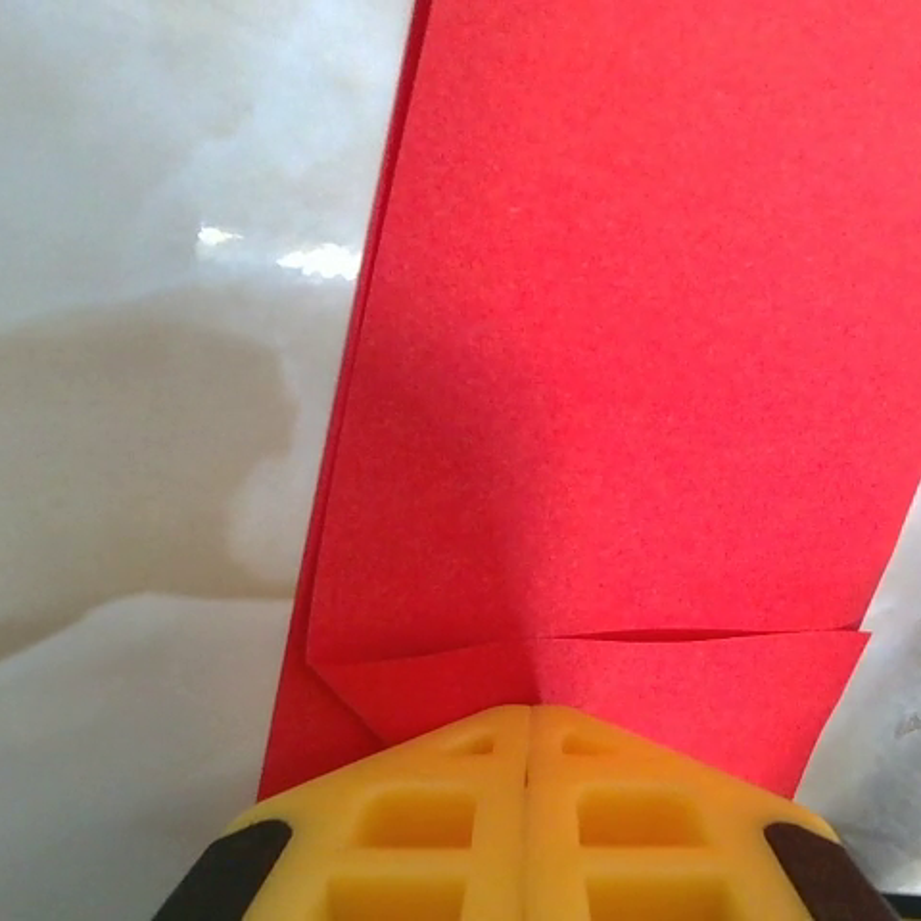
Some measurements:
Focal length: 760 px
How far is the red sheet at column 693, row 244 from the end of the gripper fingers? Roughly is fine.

Estimated at 6 cm.

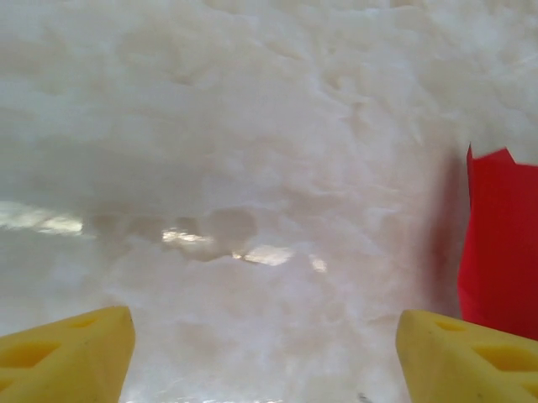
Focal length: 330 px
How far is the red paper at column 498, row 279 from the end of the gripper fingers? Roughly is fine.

Estimated at 14 cm.

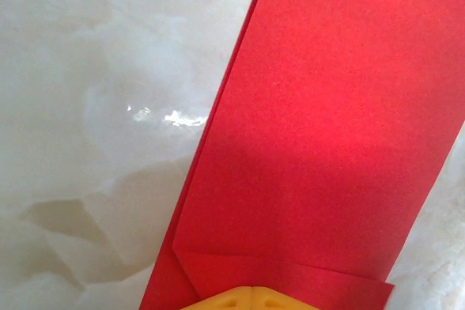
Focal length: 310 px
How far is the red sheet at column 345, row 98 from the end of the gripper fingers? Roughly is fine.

Estimated at 7 cm.

